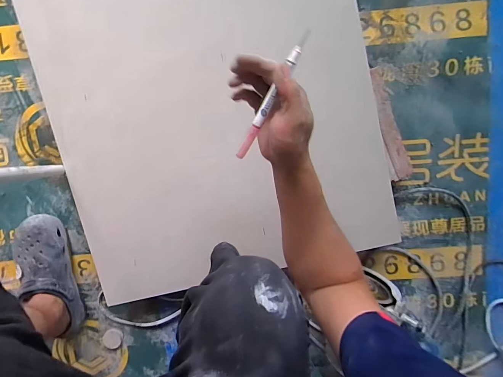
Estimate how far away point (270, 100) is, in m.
0.335
